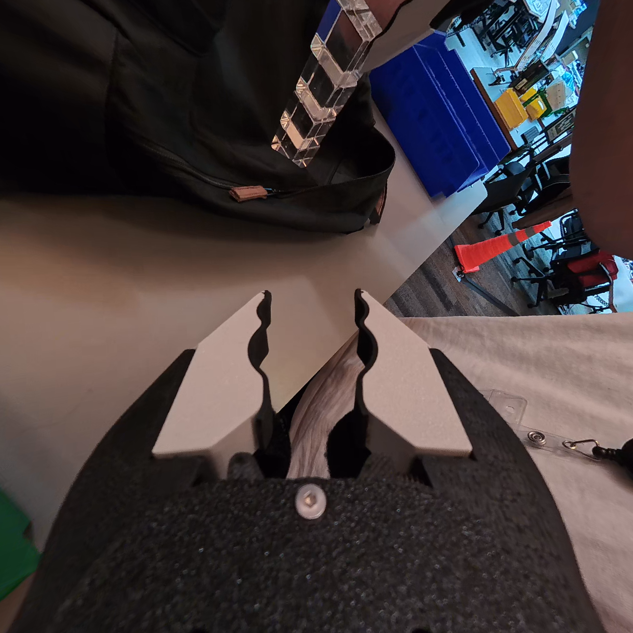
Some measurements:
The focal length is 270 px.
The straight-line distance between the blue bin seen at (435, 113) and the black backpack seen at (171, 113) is 472 mm.
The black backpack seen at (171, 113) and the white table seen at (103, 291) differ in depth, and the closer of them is the black backpack.
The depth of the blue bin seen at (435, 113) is 468 mm.
